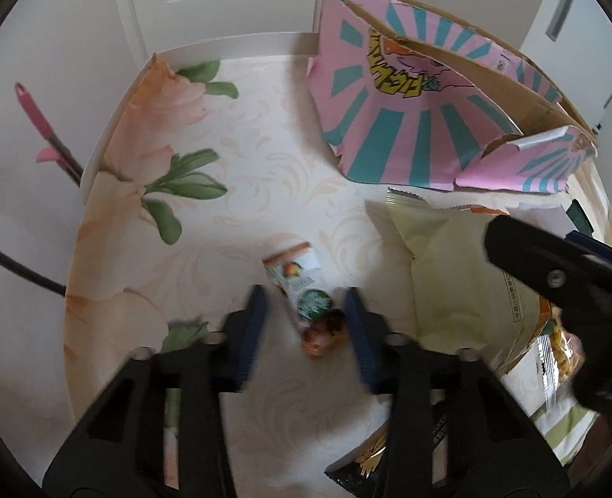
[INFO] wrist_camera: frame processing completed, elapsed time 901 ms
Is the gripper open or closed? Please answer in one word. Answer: Open
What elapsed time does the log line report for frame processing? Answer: 901 ms
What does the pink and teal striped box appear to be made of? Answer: It appears to be made of cardboard.
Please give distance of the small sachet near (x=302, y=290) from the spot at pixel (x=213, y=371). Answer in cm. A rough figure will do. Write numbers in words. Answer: Seven centimetres
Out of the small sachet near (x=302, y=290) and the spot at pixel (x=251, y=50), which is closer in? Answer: The small sachet near (x=302, y=290)
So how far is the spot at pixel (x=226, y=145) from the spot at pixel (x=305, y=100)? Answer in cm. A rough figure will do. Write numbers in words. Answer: Eight centimetres
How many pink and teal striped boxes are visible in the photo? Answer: There is one pink and teal striped box.
